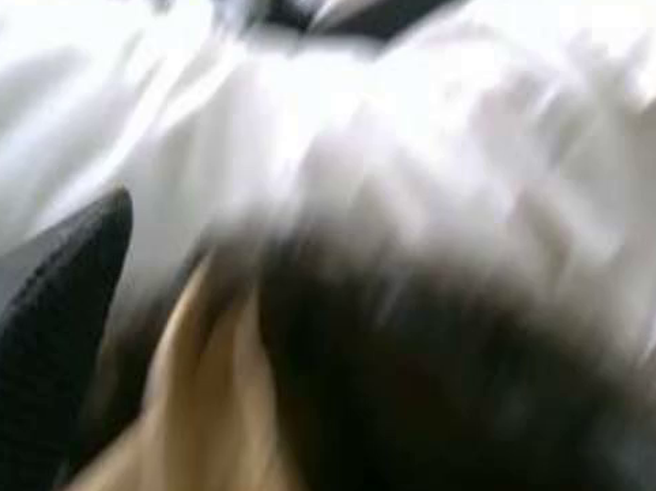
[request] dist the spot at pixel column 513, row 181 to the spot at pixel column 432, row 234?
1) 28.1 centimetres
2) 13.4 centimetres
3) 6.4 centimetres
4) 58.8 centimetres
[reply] 3
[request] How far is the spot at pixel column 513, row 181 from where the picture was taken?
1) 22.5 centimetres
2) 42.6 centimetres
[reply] 2
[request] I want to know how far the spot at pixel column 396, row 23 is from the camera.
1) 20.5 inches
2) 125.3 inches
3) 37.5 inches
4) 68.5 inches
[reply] 1
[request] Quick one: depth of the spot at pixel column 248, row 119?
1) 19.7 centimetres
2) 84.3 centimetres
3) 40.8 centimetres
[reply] 3
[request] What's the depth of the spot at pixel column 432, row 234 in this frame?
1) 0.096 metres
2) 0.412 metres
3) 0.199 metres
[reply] 2
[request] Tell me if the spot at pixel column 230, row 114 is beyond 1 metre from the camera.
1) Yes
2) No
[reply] 2
